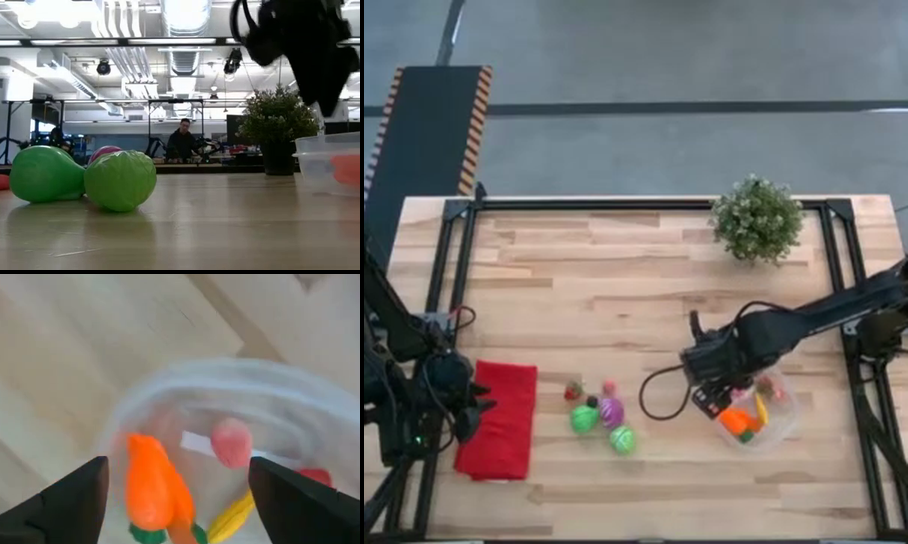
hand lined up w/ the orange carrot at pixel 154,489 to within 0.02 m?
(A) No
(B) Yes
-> (A) No
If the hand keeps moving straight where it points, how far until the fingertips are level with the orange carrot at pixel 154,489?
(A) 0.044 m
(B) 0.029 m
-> (A) 0.044 m
